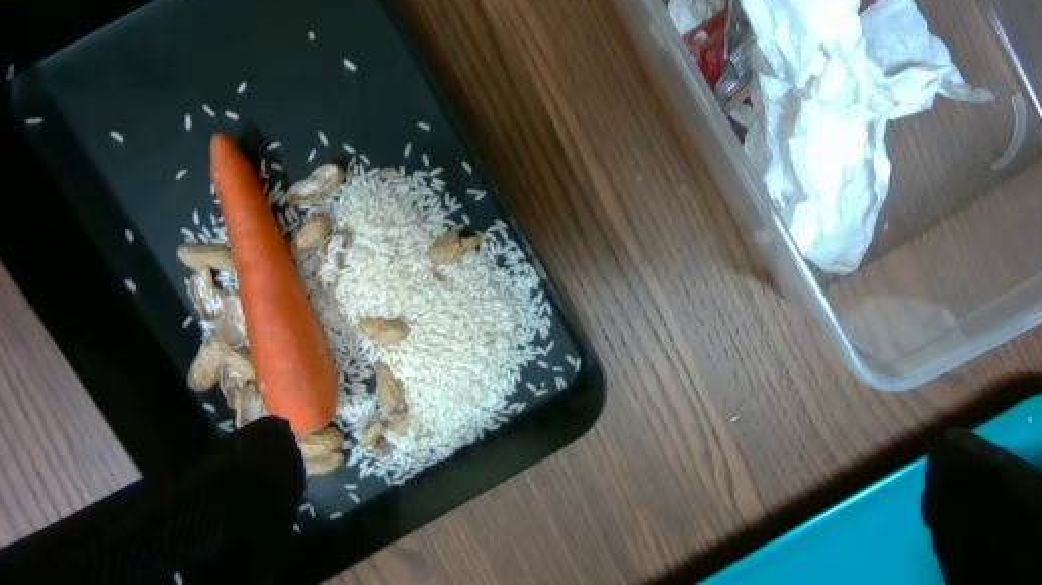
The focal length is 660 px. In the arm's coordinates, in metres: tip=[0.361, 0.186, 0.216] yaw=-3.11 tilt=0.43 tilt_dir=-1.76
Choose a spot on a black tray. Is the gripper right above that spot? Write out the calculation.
Black tray: pixel (120, 39)
Where the gripper would land: (568, 273)
Gap right in the picture ≈ -0.202 m
Gap up in the picture ≈ 0.105 m
Picture right, in the arm's axes = (cos(yaw), sin(yaw)) = (cos(-3.11), sin(-3.11)) = (-1.000, -0.032)
Picture up, in the arm's axes = (-sin(yaw), cos(yaw)) = (0.032, -1.000)
Move = gap right × picture right + gap up × picture up = -0.202 × (-1.000, -0.032) + 0.105 × (0.032, -1.000) = (0.205, -0.099) m
Goal = tip + move = (0.361, 0.186) + (0.205, -0.099) = (0.566, 0.087) m
Distance to move = √(0.205² + (-0.099)²) = 0.228 m
Lined up (within 0.02 m)? 0.228 ≥ 0.02, so no
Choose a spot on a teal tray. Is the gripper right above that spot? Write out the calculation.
Teal tray: pixel (862, 543)
Where the gripper would land: (568, 273)
Gap right in the picture ≈ 0.150 m
Gap up in the picture ≈ -0.138 m
Picture right, in the arm's axes = (cos(yaw), sin(yaw)) = (cos(-3.11), sin(-3.11)) = (-1.000, -0.032)
Picture up, in the arm's axes = (-sin(yaw), cos(yaw)) = (0.032, -1.000)
Move = gap right × picture right + gap up × picture up = 0.150 × (-1.000, -0.032) + (-0.138) × (0.032, -1.000) = (-0.154, 0.133) m
Goal = tip + move = (0.361, 0.186) + (-0.154, 0.133) = (0.207, 0.319) m
Distance to move = √((-0.154)² + 0.133²) = 0.203 m
Lined up (within 0.02 m)? 0.203 ≥ 0.02, so no
